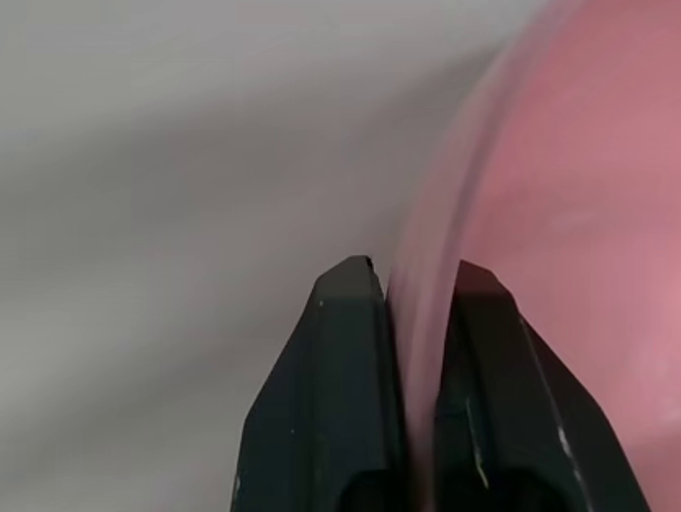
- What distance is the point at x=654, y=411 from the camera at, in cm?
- About 13.5 cm.
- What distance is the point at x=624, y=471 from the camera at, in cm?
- About 6.2 cm.
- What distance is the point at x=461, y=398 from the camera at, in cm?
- About 6.6 cm.
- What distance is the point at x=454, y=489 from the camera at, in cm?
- About 6.3 cm.
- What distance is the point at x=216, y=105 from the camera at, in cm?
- About 14.0 cm.
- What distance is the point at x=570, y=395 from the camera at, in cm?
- About 6.6 cm.
